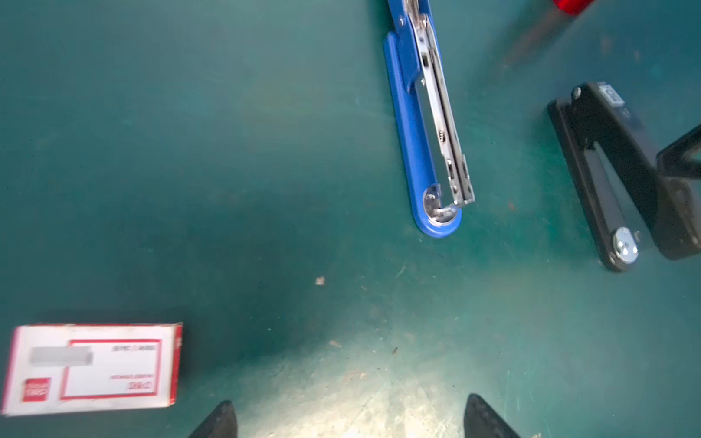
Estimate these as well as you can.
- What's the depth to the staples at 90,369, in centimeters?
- 13.9 centimeters.
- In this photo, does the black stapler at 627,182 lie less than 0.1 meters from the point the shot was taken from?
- No.
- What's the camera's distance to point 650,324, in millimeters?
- 250 millimeters.
